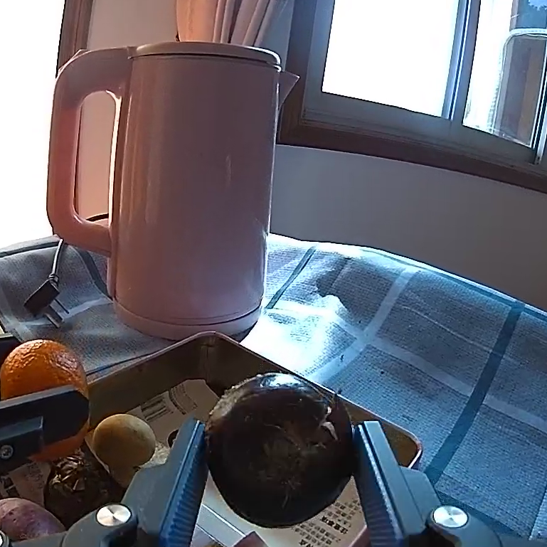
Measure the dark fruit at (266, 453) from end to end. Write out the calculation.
True size ≈ 4.0 cm
Edges: (210, 473), (350, 424)
Apparent size = √((350 - 210)² + (473 - 424)²) = 148 px
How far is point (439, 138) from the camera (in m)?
1.245
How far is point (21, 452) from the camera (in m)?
0.110
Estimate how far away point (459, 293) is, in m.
0.361
